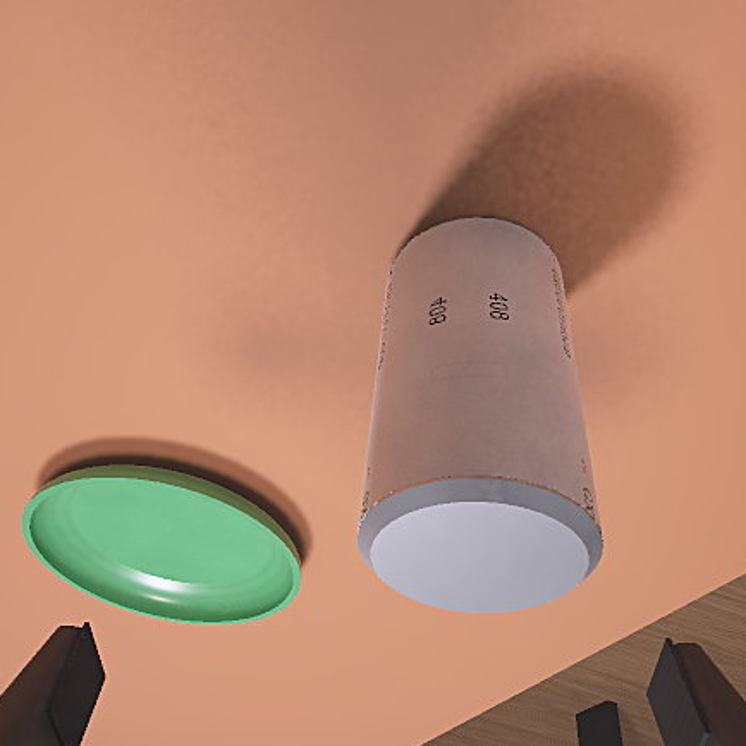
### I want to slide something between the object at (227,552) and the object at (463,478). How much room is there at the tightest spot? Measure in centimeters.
14.0 centimetres

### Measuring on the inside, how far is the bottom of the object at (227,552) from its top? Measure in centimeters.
1.9 centimetres

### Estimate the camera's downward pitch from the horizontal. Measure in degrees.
45°

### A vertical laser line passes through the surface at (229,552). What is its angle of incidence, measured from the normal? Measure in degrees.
0°

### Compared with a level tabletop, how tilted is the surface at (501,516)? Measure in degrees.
0°

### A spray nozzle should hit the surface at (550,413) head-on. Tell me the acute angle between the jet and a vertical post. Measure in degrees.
90°

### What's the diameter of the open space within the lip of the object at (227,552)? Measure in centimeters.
15.8 centimetres

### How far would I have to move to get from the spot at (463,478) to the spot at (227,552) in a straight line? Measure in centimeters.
29.9 centimetres

